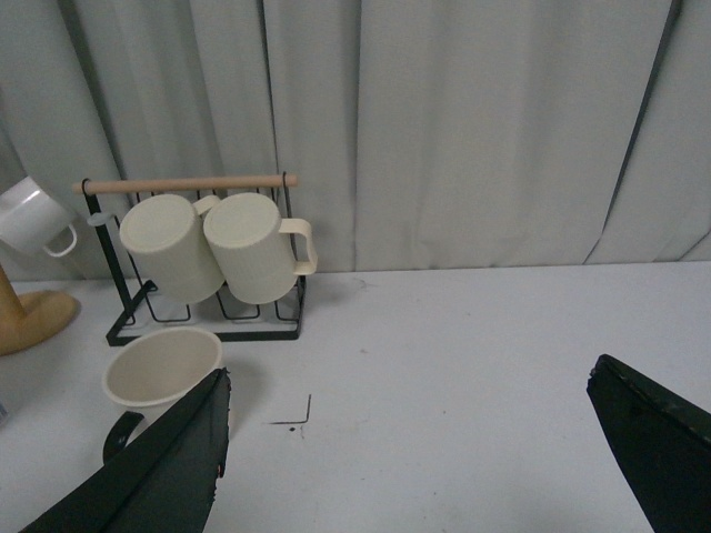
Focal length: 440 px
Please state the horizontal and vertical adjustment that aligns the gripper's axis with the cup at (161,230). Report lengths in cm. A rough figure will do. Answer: 19 left and 10 down
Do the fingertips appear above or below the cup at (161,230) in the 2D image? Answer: below
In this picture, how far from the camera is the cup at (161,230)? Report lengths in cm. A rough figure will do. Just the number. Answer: 41
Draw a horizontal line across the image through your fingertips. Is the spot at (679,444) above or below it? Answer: below
